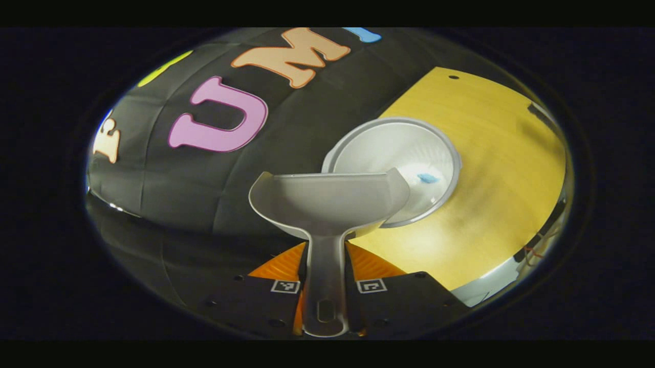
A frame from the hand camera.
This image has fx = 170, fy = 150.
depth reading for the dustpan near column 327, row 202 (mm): 198
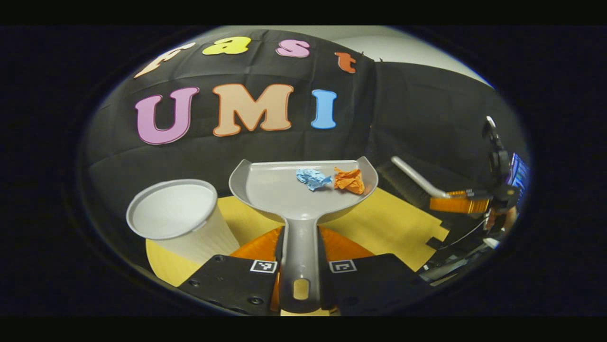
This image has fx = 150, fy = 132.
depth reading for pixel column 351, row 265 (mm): 68
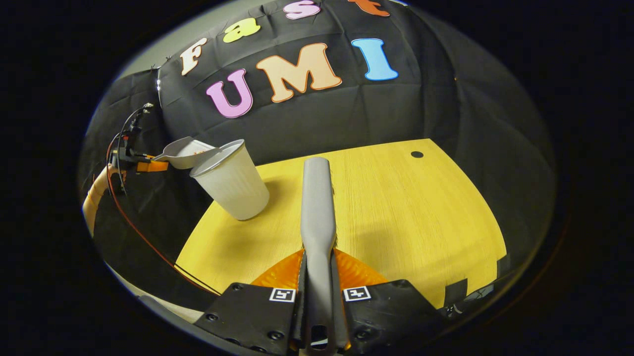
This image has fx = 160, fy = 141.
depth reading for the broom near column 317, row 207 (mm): 148
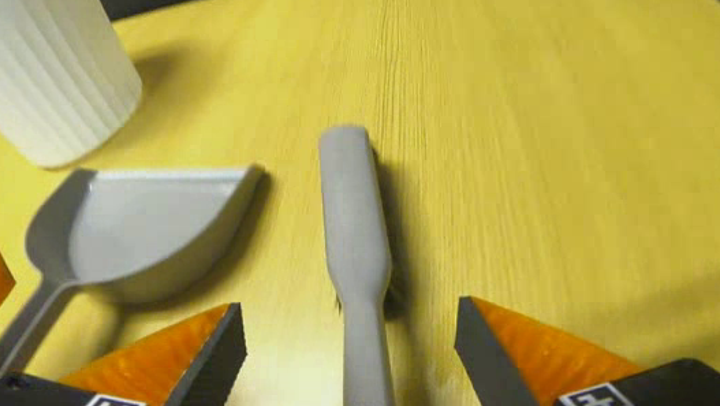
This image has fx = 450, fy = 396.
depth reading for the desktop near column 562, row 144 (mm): 342
